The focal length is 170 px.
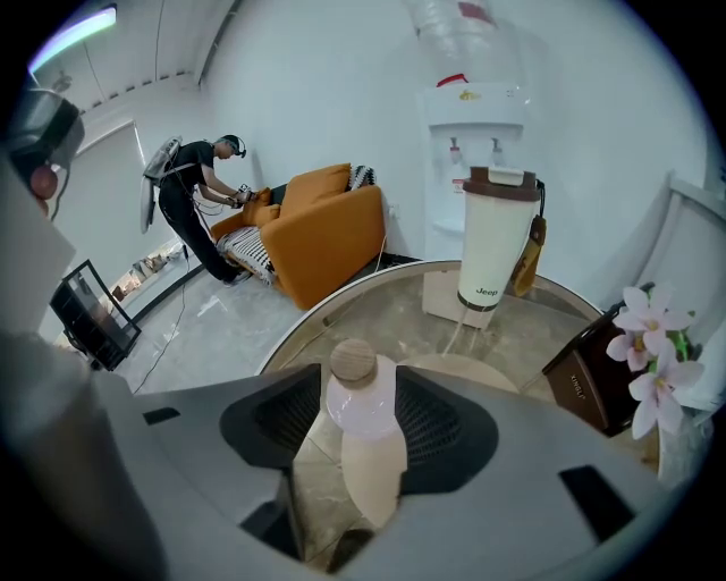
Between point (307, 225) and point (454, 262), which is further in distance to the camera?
point (307, 225)

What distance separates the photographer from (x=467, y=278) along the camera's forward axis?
21.4 centimetres

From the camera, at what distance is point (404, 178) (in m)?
0.764

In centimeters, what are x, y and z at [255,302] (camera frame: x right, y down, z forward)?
(-76.4, 13.2, 112.7)

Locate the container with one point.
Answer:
[363, 420]

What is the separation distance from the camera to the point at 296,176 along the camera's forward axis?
100.5cm

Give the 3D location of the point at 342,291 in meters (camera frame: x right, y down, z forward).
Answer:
(-0.036, 0.013, 0.321)

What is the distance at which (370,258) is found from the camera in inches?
38.73

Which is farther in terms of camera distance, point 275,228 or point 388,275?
point 275,228

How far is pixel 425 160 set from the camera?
16.13 inches

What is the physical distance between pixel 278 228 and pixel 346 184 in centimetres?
51.1

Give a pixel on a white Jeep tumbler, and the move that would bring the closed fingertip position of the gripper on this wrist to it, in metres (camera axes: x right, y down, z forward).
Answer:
[496,237], offset (0.153, -0.103, 0.046)

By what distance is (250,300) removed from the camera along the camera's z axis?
1.160 meters

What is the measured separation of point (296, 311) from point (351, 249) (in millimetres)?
505

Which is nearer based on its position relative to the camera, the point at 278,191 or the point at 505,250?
the point at 505,250

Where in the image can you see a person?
[179, 195]

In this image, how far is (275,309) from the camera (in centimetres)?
103.6

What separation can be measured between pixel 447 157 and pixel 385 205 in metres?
0.566

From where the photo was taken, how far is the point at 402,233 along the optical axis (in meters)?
0.972

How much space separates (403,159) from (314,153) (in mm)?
630

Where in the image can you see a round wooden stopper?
(353, 360)

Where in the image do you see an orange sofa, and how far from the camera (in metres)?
(323, 233), 0.673 metres
